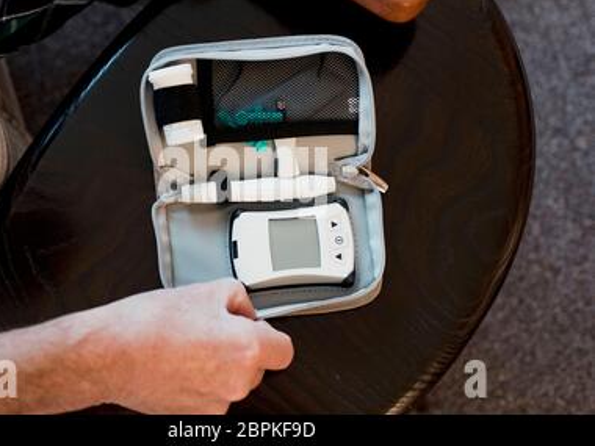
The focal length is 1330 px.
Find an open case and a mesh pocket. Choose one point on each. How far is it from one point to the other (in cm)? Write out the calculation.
Open case: pixel (263, 158), depth ~ 95.0 cm
Mesh pocket: pixel (285, 91), depth ~ 95.1 cm
Offset across the image ~ 5.1 cm
Depth offset = 95.1 - 95.0 = 0.1 cm
Distance = sqrt(offset across the image**2 + depth offset**2) = sqrt(5.1**2 + 0.1**2) = 5.1 cm
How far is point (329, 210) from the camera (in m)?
0.938
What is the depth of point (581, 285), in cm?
122.4
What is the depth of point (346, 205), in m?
0.944
